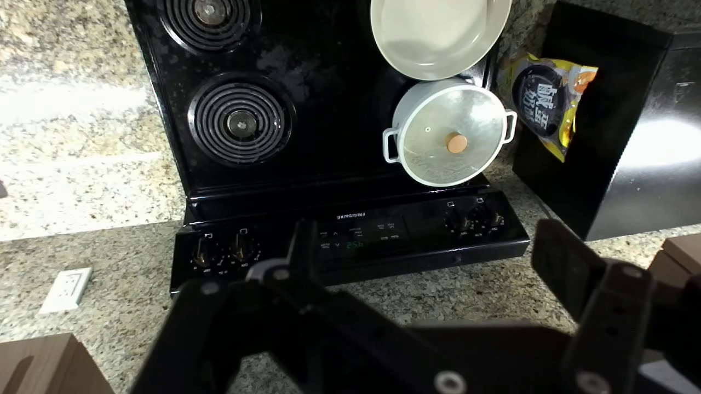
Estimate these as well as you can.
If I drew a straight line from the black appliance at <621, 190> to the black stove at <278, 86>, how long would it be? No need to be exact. Close to 75 centimetres.
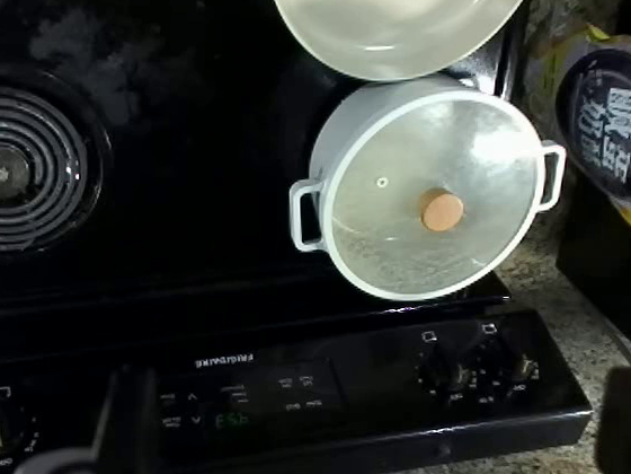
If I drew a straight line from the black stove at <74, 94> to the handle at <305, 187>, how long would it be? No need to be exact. Close to 25 centimetres.
